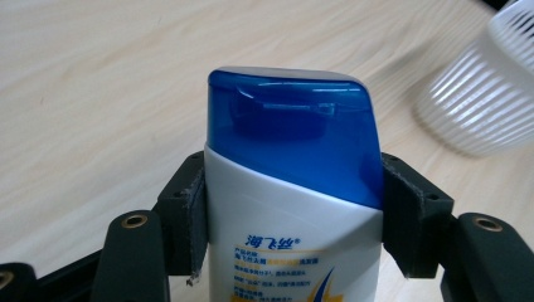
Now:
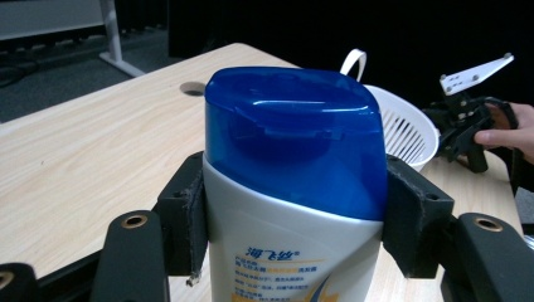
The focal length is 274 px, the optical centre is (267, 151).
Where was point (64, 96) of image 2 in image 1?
out of view
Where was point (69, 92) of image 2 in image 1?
out of view
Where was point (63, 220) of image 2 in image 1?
[179, 83]
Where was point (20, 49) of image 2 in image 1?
out of view
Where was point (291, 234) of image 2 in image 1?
moved
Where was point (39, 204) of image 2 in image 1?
[158, 62]
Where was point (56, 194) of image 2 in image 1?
[171, 56]
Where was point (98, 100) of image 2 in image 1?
out of view
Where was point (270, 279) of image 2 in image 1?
moved
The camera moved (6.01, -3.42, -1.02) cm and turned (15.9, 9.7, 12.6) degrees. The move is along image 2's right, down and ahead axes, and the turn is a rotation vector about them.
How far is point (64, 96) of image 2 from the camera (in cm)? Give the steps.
In image 1: out of view, so can't triangulate
Estimated depth ~ 136.2 cm
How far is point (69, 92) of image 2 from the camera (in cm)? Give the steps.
In image 1: out of view, so can't triangulate
Estimated depth ~ 139.3 cm
